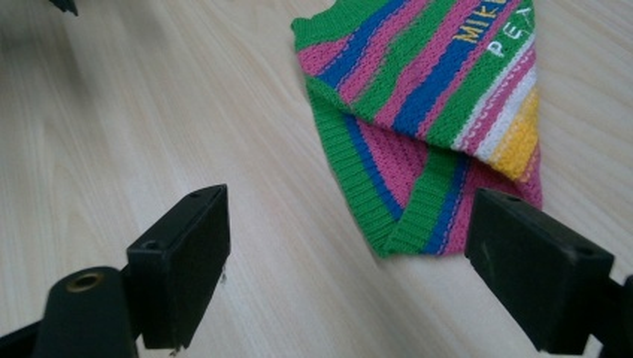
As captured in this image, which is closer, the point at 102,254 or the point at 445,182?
the point at 445,182

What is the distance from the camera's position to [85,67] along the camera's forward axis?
25.5 cm

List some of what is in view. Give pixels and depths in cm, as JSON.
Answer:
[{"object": "knit", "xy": [439, 82], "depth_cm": 17.4}, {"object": "green hem", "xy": [418, 217], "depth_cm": 16.3}]

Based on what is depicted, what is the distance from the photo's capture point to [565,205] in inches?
6.33

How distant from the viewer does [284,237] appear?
17.9 cm

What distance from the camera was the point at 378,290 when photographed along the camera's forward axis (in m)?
0.16

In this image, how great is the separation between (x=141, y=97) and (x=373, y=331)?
0.22 metres

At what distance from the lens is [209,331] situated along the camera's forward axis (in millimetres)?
167

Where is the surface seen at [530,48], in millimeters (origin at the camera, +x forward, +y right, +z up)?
(170, 113, 69)

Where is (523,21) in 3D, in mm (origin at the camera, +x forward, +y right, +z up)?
(174, 112, 85)

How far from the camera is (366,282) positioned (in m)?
0.16

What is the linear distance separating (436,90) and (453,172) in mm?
44

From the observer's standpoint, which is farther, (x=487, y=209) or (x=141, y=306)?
(x=487, y=209)

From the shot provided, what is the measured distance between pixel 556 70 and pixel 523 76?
44mm

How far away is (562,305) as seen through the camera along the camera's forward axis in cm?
6.3

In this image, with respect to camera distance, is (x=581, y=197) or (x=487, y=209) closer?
(x=487, y=209)

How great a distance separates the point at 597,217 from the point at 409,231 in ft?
0.30

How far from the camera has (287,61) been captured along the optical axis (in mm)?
223
